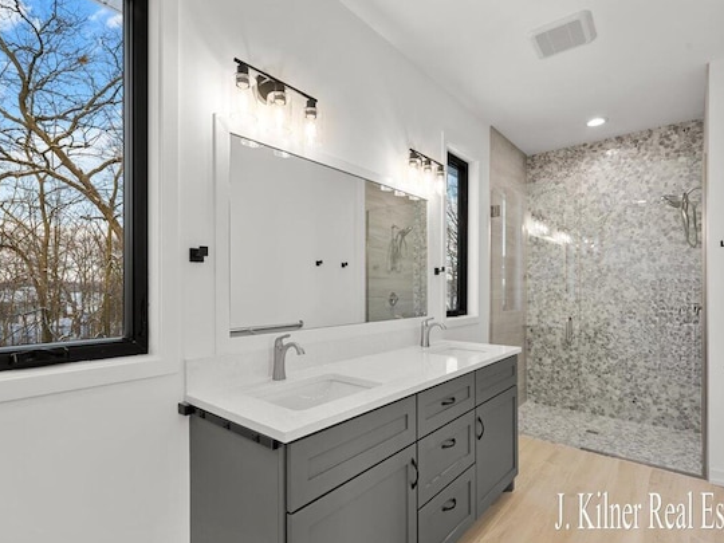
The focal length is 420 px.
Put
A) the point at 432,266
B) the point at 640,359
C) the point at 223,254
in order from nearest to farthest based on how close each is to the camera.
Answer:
the point at 223,254, the point at 432,266, the point at 640,359

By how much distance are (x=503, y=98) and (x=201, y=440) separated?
296 centimetres

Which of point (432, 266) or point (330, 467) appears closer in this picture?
point (330, 467)

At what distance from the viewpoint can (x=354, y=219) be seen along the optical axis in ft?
7.19

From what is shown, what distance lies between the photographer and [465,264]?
11.0 ft

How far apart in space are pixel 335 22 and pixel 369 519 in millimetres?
2173

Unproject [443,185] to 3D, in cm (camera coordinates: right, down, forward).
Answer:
(55, -59, 287)

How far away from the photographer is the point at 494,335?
358cm

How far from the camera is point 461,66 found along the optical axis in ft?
8.76

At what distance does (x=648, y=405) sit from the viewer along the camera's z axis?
144 inches

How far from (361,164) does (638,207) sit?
287 centimetres

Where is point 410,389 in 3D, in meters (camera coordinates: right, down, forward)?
(0.18, 0.44, 1.56)

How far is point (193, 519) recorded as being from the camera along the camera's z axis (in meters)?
1.42

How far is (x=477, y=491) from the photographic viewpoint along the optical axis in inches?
80.0

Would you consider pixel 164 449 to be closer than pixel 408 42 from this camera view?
Yes

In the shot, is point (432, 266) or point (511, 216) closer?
point (432, 266)

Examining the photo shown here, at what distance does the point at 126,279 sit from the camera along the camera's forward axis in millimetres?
1363

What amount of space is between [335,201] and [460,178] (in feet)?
5.42

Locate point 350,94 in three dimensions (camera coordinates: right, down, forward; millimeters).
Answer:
(-59, -909, 2161)

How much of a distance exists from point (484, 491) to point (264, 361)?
1.32m

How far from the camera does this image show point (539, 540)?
2.00 meters

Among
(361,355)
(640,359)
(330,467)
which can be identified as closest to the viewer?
(330,467)

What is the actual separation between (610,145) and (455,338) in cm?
246
